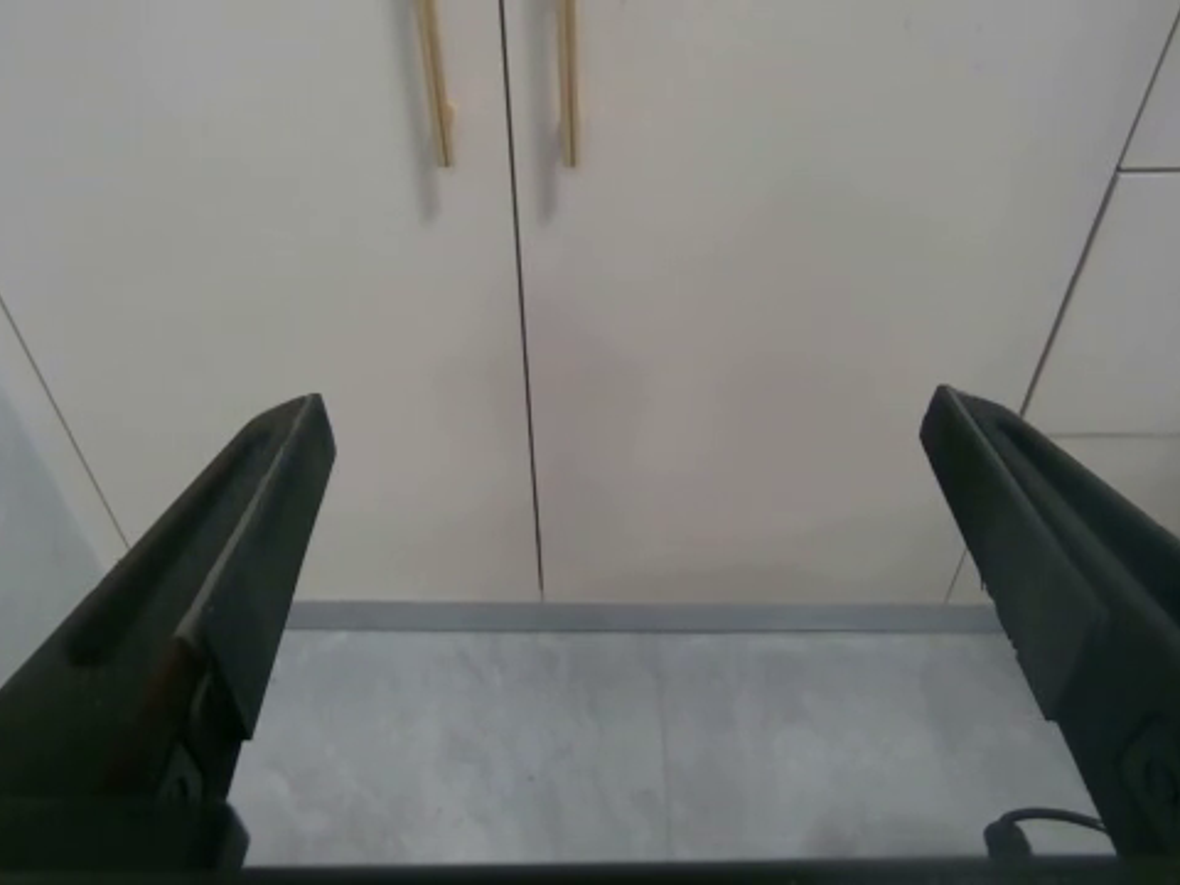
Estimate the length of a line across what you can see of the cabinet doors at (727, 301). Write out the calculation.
Physical span ≈ 39.2 cm
Endpoints: (527, 301), (1058, 301)
Apparent span = 1058 − 527 = 531 px
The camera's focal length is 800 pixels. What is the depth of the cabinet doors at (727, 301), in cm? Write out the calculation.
Distance = focal length × physical span / apparent span = 800 × 39.2 / 531 = 59.1 cm
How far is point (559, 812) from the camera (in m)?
0.749
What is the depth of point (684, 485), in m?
0.705
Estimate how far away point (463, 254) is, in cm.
57.5
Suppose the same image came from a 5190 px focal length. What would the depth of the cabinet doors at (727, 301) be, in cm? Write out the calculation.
Distance = focal length × physical span / apparent span = 5190 × 39.2 / 531 = 383.1 cm
